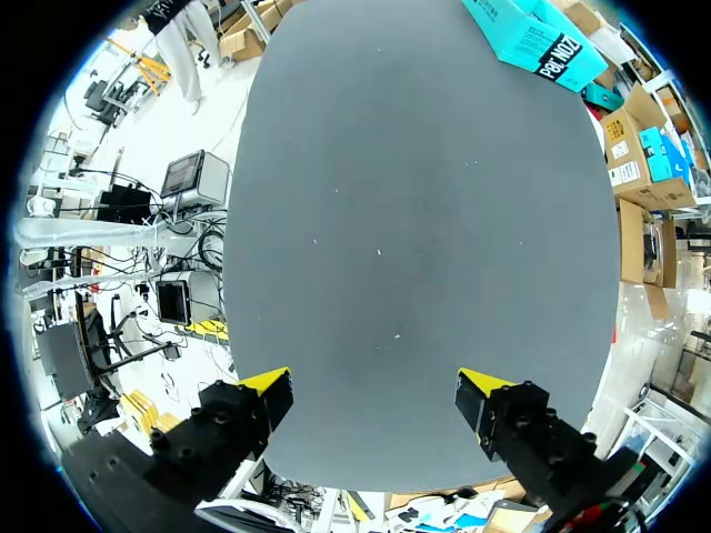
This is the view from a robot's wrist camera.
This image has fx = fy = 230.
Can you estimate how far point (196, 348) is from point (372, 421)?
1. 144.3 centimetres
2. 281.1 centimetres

1. 144.3 centimetres

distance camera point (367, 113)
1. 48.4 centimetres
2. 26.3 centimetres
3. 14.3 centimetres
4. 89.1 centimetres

2. 26.3 centimetres

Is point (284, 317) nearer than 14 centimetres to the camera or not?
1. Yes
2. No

2. No

